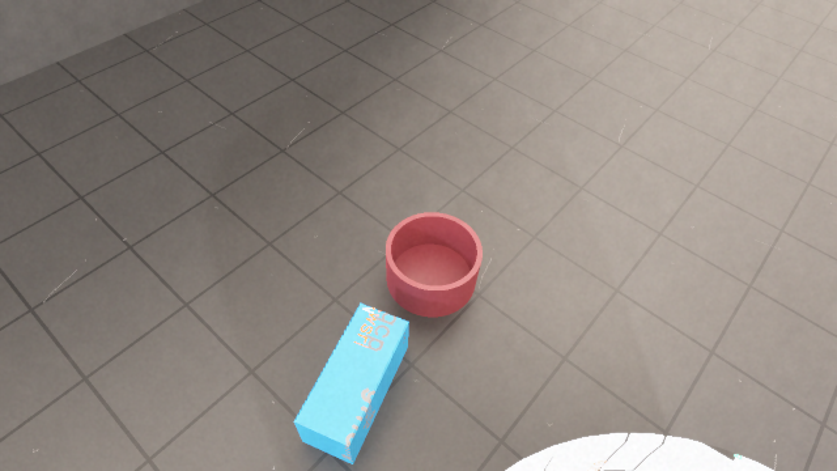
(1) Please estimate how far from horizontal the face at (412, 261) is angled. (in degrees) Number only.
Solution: 0
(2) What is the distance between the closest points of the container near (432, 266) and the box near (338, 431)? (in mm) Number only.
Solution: 21
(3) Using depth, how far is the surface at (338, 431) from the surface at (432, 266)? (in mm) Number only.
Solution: 119
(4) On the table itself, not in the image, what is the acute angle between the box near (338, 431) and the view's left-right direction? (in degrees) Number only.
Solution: 68
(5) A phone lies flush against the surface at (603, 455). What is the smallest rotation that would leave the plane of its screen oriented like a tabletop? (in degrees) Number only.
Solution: 85
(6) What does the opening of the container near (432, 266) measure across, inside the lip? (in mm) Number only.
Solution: 48
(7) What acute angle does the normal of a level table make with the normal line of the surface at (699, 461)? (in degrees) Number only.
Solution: 88
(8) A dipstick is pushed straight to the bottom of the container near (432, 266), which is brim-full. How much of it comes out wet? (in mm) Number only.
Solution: 27
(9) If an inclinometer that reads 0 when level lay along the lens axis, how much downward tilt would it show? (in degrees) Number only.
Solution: 52
